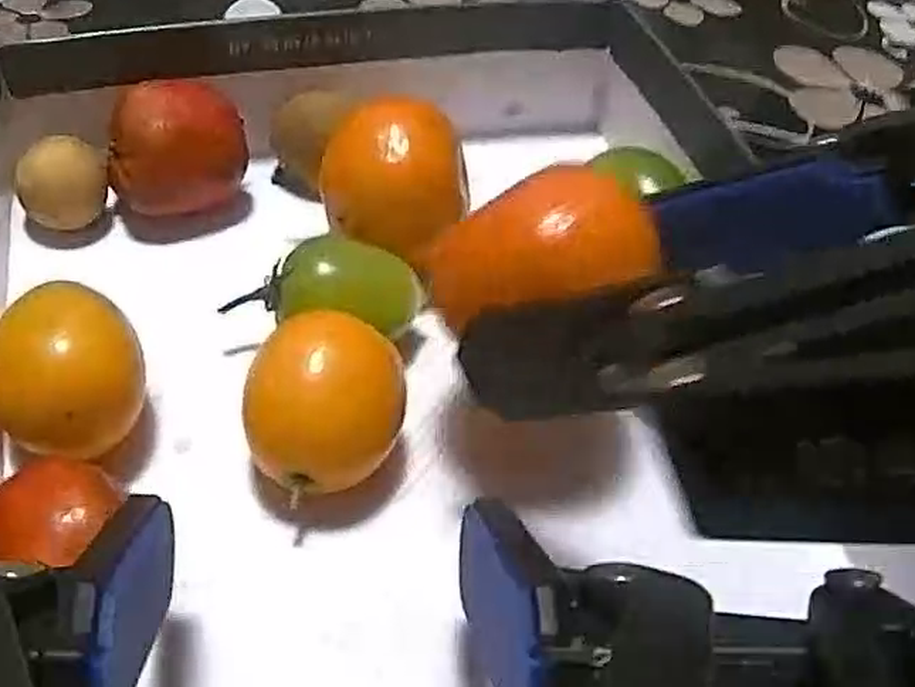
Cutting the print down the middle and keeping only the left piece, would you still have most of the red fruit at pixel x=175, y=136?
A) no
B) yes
B
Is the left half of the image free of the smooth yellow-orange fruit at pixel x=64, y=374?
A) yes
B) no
B
